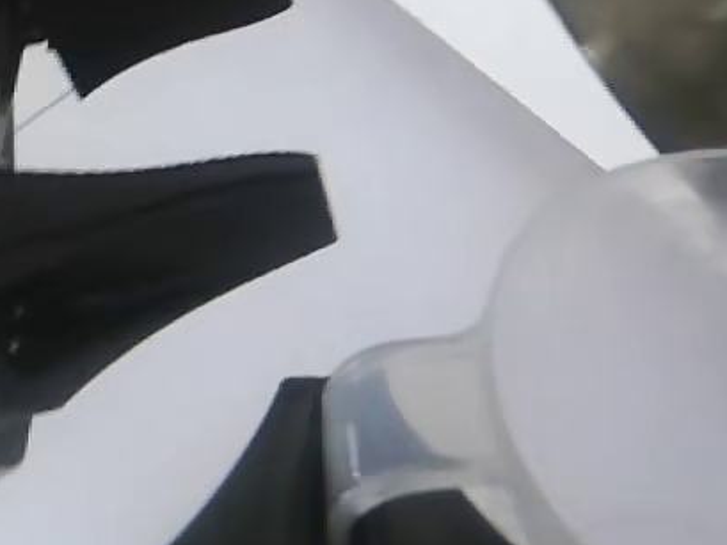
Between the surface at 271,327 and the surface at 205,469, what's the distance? 0.092 metres.
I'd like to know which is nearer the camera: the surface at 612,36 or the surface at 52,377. The surface at 52,377.
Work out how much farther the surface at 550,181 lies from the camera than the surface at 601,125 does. 0.111 metres.
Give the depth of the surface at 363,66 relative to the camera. 0.641 metres.
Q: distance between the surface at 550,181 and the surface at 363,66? 0.167 metres.
